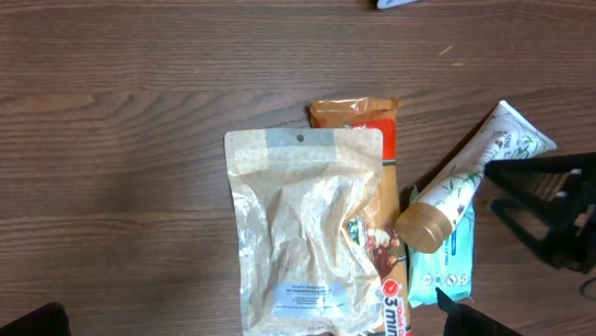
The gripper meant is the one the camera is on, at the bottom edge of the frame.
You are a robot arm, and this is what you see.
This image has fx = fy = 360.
Relative to the jaws, the side-to-side position of the packet at (304, 171) is 5.3 cm right.
The packet at (304, 171) lies ahead of the gripper tips, along the gripper axis, by 26.0 cm.
